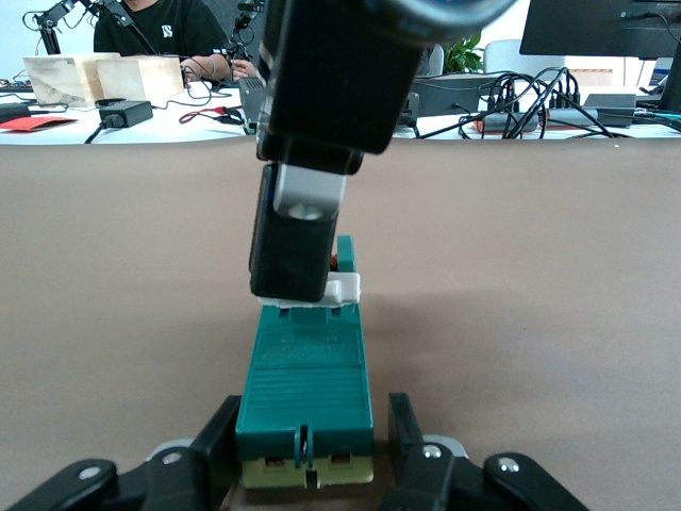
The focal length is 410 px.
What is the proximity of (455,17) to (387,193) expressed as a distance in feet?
0.98

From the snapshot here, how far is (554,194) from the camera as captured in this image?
1.267ft

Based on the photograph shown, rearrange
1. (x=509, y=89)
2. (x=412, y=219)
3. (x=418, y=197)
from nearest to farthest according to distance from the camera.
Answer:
(x=412, y=219)
(x=418, y=197)
(x=509, y=89)

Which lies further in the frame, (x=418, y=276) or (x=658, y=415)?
(x=418, y=276)

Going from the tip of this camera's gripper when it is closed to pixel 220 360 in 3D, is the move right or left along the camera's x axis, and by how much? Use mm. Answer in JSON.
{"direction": "left", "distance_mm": 47}

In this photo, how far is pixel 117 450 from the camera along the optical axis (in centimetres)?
14.9

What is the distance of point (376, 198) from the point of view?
376 millimetres

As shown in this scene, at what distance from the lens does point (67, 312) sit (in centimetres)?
22.4

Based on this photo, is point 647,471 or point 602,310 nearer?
point 647,471

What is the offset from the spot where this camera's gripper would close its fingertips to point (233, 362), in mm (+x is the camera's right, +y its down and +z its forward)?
(-41, -15, 26)

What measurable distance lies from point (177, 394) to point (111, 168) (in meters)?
0.39

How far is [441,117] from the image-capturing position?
772 mm

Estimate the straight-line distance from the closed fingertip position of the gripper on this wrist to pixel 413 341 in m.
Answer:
0.06

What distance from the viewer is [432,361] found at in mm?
190

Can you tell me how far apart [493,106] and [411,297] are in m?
0.54

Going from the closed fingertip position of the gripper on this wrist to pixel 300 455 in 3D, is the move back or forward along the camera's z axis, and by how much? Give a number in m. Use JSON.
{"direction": "back", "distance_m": 0.041}

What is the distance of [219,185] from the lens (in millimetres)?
410

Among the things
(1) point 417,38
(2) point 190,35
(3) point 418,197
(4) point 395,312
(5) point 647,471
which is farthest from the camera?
(2) point 190,35

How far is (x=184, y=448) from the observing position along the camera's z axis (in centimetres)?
11.7

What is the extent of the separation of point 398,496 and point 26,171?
0.54 m

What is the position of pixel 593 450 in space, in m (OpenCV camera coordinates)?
(0.091, 0.069, 0.148)

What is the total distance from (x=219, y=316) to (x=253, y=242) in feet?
0.31

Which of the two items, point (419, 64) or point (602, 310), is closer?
point (419, 64)

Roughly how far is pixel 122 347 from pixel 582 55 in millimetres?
900

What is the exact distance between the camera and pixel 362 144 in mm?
112

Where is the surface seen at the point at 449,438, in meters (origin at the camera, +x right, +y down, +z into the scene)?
(0.038, 0.065, 0.149)

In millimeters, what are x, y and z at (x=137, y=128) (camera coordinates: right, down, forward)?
(-339, -217, 674)
